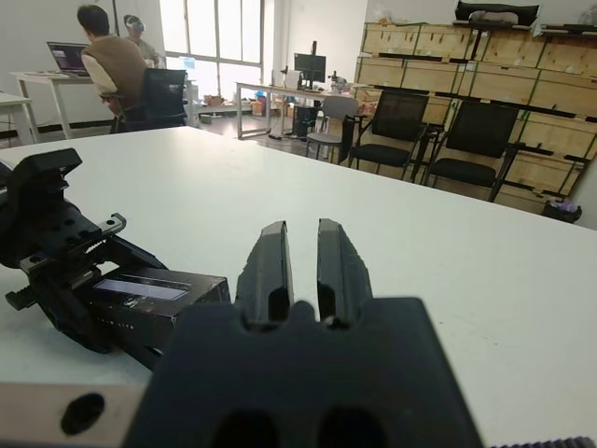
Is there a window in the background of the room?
Yes, there is a bright window in the background.
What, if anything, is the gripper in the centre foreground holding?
The gripper is not holding anything between its fingers.
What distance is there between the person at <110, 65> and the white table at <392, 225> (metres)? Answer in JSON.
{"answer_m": 2.26}
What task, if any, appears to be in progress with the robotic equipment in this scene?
No specific task is evident, although the equipment appears to be positioned over a white tabletop.
